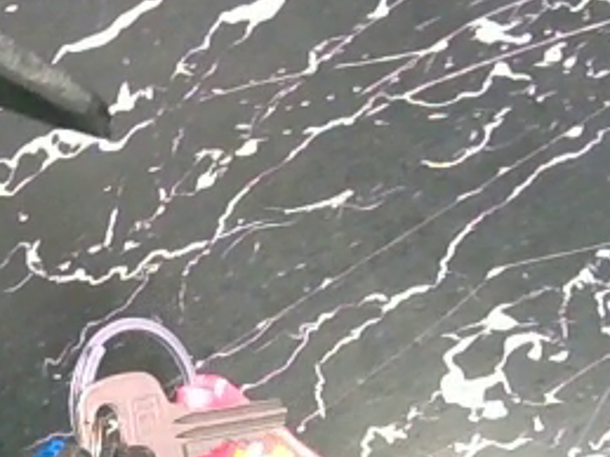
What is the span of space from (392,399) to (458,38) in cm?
15.6

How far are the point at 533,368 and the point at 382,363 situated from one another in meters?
0.05

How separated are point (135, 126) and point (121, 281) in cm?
7.3

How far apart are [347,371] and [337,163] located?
8.8cm

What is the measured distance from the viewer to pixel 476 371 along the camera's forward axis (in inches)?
13.89

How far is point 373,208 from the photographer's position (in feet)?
1.26

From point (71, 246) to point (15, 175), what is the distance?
47mm

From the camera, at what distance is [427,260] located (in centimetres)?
37.2

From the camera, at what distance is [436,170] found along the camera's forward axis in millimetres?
388

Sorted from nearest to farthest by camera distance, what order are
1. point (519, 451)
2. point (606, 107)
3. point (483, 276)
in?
point (519, 451) → point (483, 276) → point (606, 107)

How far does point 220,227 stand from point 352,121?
0.07 m

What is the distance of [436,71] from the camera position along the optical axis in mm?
406

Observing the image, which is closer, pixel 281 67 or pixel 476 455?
pixel 476 455

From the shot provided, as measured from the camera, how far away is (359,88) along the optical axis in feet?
1.33

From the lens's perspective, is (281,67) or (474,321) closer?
(474,321)

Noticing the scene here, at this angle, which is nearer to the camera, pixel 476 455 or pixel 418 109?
pixel 476 455

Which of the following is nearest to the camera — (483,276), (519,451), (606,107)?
(519,451)

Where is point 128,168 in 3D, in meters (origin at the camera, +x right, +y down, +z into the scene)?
(-0.077, -0.026, 0.402)

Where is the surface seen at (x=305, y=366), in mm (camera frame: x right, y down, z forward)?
(0, 53, 359)

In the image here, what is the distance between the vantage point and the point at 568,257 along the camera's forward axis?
1.206ft

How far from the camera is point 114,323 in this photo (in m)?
0.37

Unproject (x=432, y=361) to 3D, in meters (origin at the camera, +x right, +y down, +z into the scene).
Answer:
(0.047, 0.050, 0.355)

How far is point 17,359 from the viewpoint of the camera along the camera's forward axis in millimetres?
370
